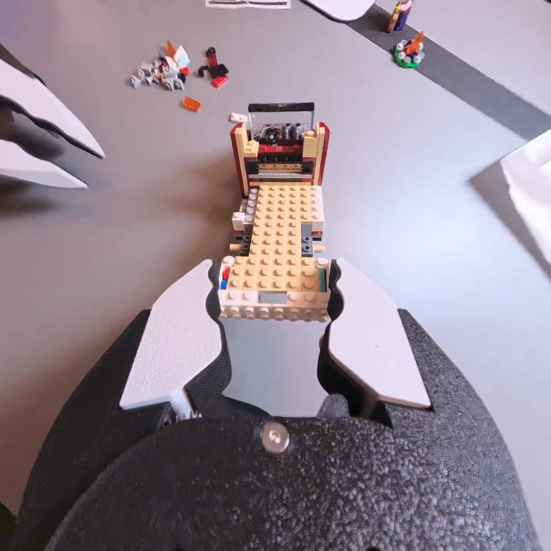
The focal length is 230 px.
[INFO] distance camera to the surface at (5, 300): 20.6 centimetres.
[INFO] lens-to-surface at (235, 342) distance: 20.8 centimetres.
[INFO] which nearer the surface at (11, 8) vs the surface at (376, 368): The surface at (376, 368).
[INFO] estimated depth of the surface at (411, 55): 25.9 centimetres.
[INFO] the surface at (380, 223) range from camera: 23.2 centimetres.
